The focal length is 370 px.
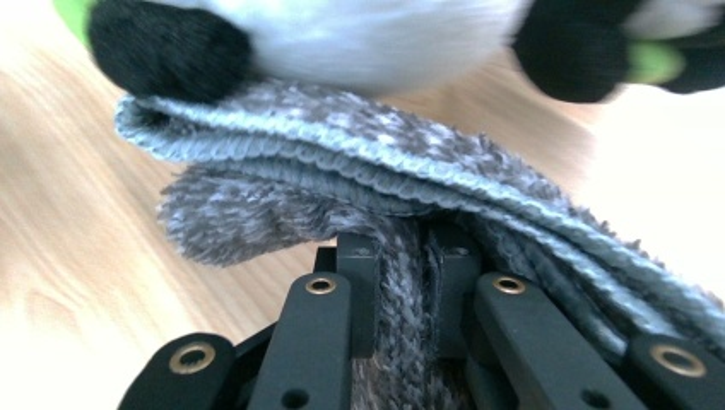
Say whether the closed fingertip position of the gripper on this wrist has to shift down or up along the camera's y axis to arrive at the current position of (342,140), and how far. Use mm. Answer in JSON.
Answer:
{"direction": "up", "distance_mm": 21}

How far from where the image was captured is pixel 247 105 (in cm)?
7.7

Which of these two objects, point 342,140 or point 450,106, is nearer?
point 342,140

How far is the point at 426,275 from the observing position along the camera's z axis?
86mm

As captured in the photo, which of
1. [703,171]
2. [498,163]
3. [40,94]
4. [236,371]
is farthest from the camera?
[40,94]

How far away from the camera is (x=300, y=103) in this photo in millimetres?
78

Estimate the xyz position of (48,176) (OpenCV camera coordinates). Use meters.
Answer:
(-0.178, -0.017, 0.210)

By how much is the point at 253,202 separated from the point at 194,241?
21 millimetres

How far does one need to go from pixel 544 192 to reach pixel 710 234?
166mm

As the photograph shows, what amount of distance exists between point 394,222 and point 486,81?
0.591 ft

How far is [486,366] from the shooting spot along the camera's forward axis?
71 mm

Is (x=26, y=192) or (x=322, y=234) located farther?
(x=26, y=192)

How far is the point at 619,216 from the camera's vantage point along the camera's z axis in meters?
0.185

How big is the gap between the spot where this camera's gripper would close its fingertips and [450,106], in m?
0.137

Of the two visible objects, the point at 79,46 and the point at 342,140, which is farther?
the point at 79,46

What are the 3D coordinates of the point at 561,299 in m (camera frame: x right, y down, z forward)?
(0.041, 0.019, 0.076)

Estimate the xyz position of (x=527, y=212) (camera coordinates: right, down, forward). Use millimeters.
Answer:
(33, 1, 74)

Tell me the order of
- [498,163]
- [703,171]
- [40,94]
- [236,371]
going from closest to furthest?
[236,371], [498,163], [703,171], [40,94]

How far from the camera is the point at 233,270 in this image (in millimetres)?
179

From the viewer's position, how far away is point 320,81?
86mm

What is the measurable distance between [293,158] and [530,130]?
17.6cm

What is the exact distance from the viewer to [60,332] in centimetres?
16.8

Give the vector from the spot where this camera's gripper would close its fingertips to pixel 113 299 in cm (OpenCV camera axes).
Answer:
(-12.6, 3.6, 6.2)

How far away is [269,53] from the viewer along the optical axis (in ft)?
0.310

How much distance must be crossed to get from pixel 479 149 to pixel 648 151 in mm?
180

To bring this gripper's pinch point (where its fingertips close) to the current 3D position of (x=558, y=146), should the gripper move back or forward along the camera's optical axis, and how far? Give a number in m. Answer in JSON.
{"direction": "forward", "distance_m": 0.094}

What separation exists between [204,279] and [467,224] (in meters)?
0.136
